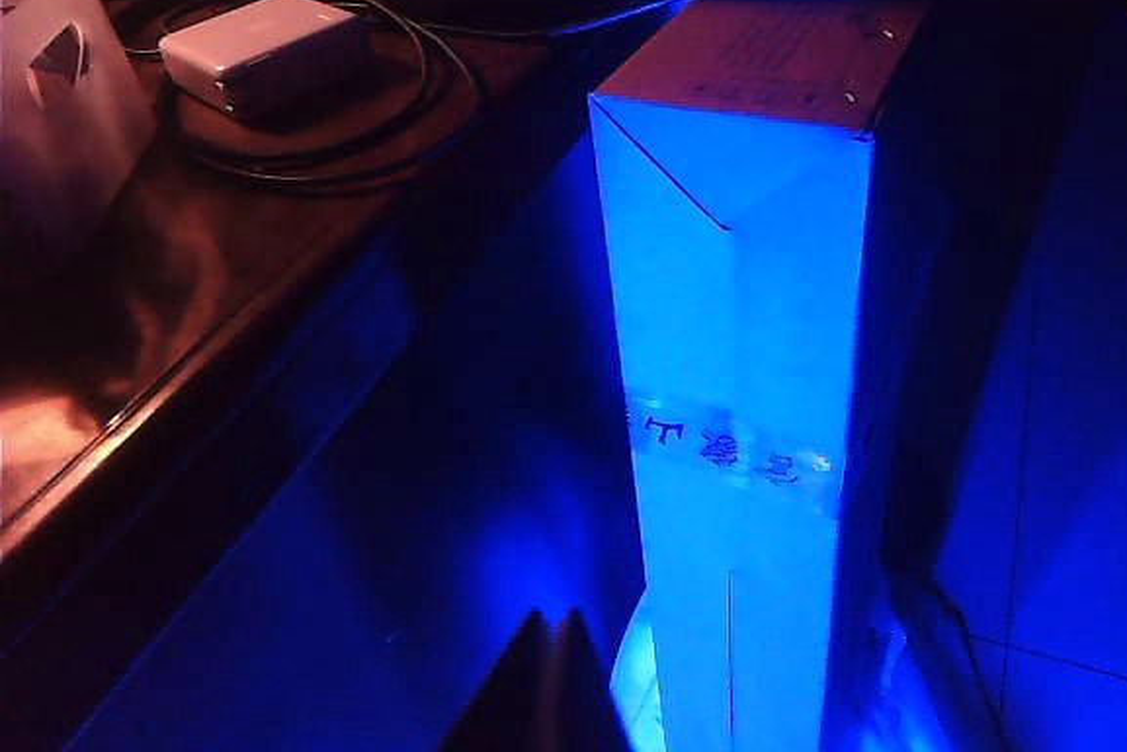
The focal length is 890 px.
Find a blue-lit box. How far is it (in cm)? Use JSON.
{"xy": [731, 125], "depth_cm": 33.3}
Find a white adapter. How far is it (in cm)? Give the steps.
Pixel: (276, 49)
Edges: (179, 87), (363, 20)
Span in pixels = √((363 - 179)² + (87 - 20)²) = 196 px
Real span ≈ 9.7 cm
Distance = focal length · real span / span in pixels = 890 · 9.7 / 196 = 44.0 cm
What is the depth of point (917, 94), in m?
0.370
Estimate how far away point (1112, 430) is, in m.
1.223
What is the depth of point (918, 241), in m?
0.447
